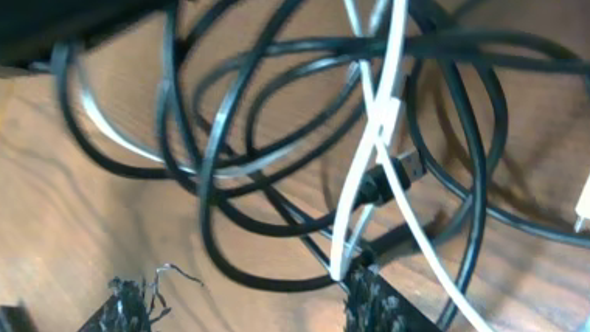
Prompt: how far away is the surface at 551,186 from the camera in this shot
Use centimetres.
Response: 20.1

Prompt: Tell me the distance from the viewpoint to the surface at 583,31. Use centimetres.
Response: 20.6

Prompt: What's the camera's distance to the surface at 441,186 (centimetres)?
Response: 23.0

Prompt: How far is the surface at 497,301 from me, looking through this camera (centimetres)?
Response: 20.3

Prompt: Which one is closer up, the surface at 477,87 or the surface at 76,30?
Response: surface at 76,30

